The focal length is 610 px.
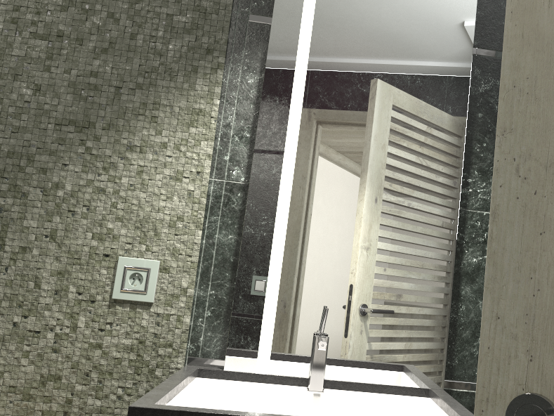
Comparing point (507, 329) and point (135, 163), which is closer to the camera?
point (507, 329)

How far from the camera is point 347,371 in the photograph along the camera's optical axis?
1890 mm

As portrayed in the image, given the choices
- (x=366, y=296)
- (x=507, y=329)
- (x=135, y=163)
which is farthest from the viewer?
(x=135, y=163)

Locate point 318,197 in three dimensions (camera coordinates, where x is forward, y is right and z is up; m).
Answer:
(1.96, 0.13, 0.03)

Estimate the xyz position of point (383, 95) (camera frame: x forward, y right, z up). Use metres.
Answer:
(1.98, 0.35, 0.37)

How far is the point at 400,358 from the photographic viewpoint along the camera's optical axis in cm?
189

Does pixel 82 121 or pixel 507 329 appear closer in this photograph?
pixel 507 329

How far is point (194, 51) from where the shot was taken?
2074 millimetres

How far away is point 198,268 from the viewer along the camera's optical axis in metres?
2.00

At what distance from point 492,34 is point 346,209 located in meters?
0.81

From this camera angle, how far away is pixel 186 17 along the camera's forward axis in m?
2.09

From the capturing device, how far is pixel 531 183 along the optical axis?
2.21 feet

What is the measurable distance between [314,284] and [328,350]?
0.67ft

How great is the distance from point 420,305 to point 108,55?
1281 mm

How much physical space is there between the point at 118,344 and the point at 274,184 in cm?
68

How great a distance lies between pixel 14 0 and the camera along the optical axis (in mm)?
2119

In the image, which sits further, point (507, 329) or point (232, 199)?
point (232, 199)

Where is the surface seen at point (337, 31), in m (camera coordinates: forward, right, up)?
(2.02, 0.20, 0.58)

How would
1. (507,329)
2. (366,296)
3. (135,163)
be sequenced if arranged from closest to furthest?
(507,329)
(366,296)
(135,163)

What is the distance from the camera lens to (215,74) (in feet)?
6.77

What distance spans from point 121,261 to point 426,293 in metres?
0.95

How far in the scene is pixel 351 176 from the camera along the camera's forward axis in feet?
6.42

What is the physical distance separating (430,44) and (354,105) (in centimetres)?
33
